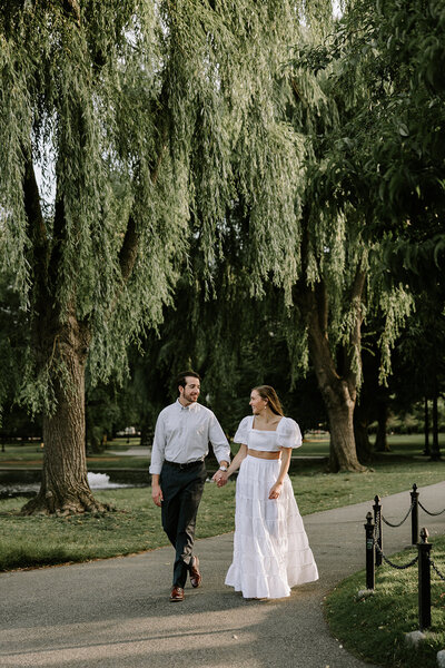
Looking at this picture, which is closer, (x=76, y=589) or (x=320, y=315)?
(x=76, y=589)

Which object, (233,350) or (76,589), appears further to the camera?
(233,350)

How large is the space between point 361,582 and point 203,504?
922cm

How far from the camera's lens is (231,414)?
117 feet

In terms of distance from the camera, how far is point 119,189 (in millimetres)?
14125

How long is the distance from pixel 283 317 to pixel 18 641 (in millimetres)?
17732

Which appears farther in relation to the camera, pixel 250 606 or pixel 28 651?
pixel 250 606

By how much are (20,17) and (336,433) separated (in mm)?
16797

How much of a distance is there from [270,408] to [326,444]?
57.4 m

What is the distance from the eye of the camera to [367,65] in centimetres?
739

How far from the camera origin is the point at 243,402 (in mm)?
36969

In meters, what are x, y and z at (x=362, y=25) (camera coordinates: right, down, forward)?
(1.43, -3.16, 7.51)

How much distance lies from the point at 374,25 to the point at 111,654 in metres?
5.74

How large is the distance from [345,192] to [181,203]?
7.01m

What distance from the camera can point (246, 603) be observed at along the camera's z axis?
21.1ft

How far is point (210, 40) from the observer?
488 inches

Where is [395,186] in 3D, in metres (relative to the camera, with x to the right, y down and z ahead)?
(1.09, -0.93, 4.64)

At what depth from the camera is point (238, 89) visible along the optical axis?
12.4 meters

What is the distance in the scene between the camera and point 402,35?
5250mm

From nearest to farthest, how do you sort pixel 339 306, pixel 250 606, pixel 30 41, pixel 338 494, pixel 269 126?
1. pixel 250 606
2. pixel 30 41
3. pixel 269 126
4. pixel 338 494
5. pixel 339 306

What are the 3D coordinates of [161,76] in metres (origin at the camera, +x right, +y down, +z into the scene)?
(-1.02, -4.32, 12.33)

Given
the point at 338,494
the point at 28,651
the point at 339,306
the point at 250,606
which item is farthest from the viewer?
the point at 339,306

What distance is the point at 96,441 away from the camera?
47875 millimetres
